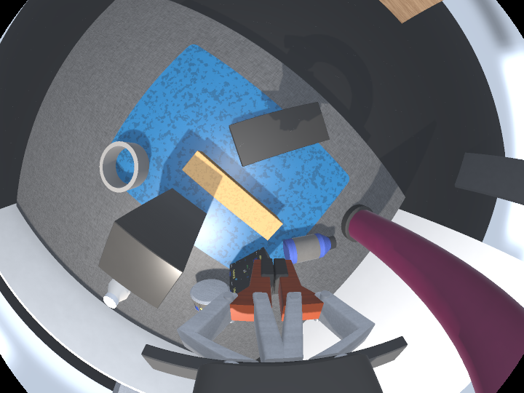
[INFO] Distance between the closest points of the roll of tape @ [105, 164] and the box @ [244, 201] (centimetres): 8.3
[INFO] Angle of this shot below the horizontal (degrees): 76
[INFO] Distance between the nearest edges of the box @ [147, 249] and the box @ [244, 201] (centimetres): 4.5
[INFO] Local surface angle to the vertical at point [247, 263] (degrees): 0
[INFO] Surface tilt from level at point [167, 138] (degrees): 0
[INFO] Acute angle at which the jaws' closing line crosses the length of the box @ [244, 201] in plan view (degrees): 40
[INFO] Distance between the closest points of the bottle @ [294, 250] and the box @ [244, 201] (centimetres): 3.9
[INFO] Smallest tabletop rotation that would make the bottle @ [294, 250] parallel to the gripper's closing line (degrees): 8
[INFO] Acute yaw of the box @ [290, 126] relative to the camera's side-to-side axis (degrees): 18
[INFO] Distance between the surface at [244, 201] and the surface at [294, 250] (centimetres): 13.7
